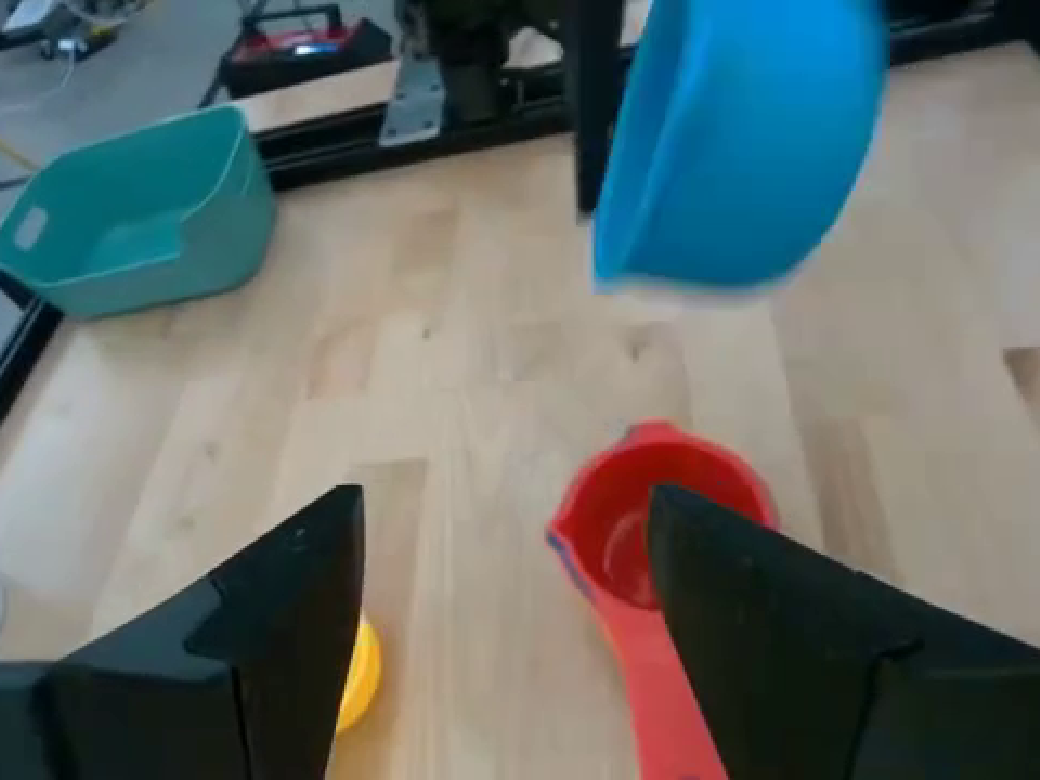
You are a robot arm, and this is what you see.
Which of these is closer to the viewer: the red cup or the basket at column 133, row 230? The red cup.
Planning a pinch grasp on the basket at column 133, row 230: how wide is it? 212 mm.
